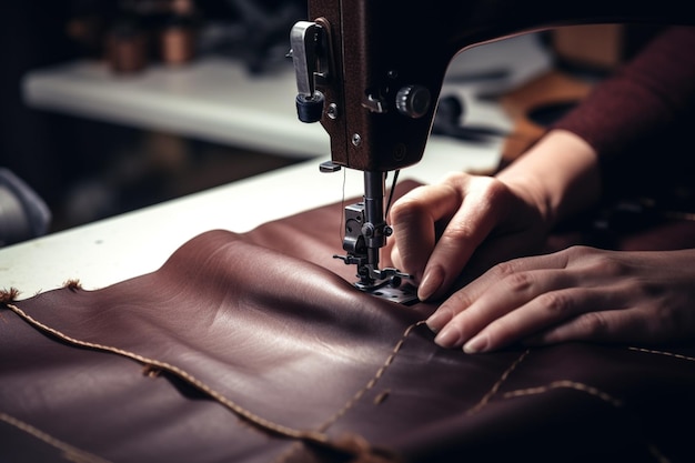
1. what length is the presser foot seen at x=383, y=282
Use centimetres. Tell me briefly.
Approximately 6.2 cm.
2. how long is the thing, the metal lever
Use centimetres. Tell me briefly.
Looks like 6.4 cm.
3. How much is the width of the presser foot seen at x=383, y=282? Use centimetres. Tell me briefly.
That'd be about 2.1 cm.
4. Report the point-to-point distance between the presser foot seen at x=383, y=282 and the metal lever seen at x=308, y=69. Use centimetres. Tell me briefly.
Around 15.2 cm.
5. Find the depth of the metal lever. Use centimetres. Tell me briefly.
That's 84.2 cm.
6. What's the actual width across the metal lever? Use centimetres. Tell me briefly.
Approximately 2.0 cm.
